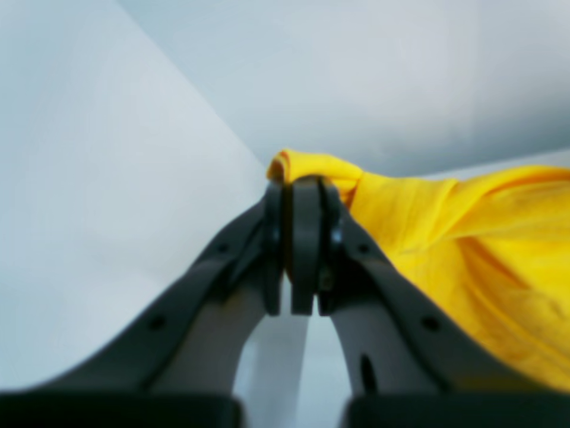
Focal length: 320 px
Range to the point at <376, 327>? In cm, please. approximately 7 cm
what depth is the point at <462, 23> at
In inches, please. approximately 18 in
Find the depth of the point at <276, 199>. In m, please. approximately 0.10 m
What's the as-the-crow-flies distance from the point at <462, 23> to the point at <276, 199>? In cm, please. approximately 53 cm
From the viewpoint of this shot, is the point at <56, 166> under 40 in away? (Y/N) Y
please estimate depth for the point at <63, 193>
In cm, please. approximately 46 cm
